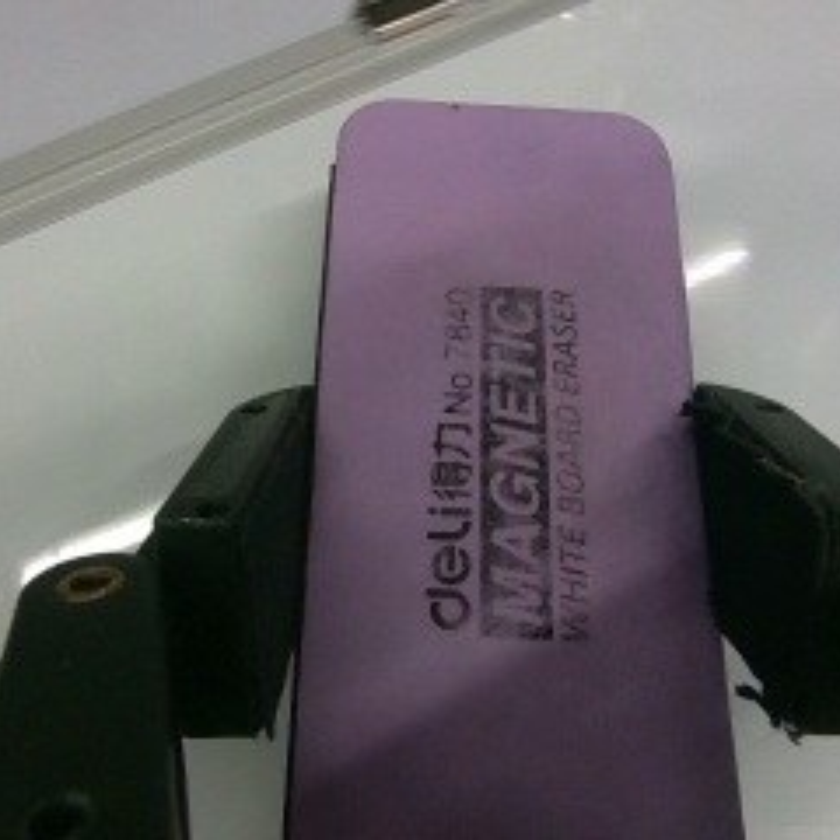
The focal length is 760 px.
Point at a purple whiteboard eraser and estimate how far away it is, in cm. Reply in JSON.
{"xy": [516, 705], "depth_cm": 7.9}
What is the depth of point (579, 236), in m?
0.099
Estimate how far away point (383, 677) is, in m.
0.079
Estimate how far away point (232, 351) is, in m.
0.137
